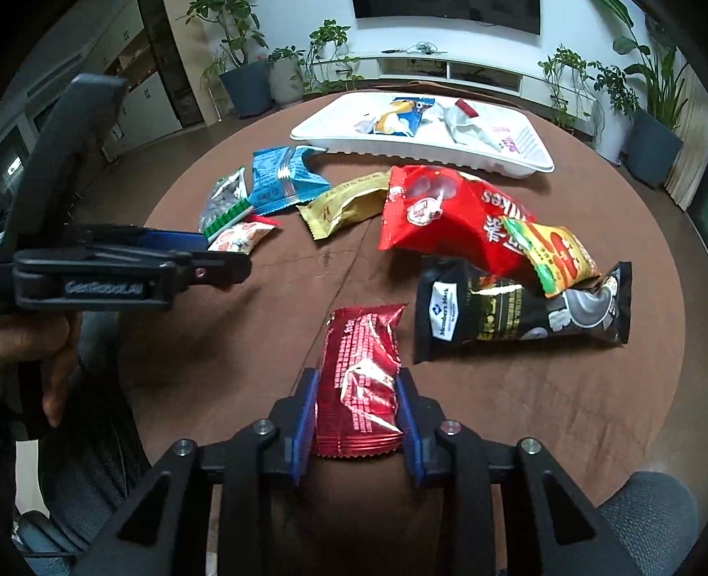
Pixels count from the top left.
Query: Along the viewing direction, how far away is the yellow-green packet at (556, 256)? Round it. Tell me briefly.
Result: Maybe 11 cm.
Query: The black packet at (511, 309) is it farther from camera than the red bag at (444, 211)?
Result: no
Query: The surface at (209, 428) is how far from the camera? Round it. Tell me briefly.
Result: I'd estimate 12 cm.
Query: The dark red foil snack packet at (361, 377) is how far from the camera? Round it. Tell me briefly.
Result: It's about 11 cm away.
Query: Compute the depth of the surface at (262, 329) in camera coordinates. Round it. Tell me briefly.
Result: Depth: 16 cm.
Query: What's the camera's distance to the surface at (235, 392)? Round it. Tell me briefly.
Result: Looks like 14 cm.
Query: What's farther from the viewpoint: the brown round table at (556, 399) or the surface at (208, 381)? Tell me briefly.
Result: The surface at (208, 381), I'd say.
